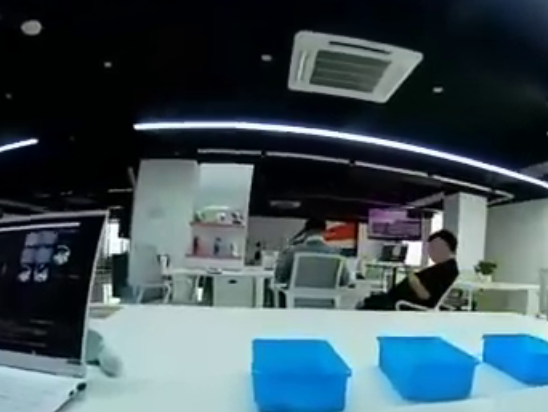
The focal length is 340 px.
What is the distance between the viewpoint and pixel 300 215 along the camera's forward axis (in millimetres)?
5017

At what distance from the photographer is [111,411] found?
32.5 cm

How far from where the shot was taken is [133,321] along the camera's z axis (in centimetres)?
84.5

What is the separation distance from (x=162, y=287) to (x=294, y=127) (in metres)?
2.270

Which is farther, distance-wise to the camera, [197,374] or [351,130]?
[351,130]

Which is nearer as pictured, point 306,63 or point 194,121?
point 306,63

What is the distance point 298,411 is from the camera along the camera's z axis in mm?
339

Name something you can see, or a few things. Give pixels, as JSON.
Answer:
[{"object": "open laptop", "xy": [23, 290]}]

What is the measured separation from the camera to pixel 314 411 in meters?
0.340

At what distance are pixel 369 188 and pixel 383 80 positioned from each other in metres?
2.496

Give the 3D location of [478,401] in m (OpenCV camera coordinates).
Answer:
(0.262, 0.257, 0.330)

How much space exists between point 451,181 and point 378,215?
1.757 m

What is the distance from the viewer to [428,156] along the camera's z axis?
4206 millimetres

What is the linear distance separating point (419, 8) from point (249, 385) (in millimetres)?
2285

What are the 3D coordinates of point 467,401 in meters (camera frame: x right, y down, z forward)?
(0.247, 0.257, 0.337)

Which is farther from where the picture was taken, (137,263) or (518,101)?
(137,263)

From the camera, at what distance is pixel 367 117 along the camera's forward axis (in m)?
3.553

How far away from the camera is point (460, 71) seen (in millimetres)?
2336
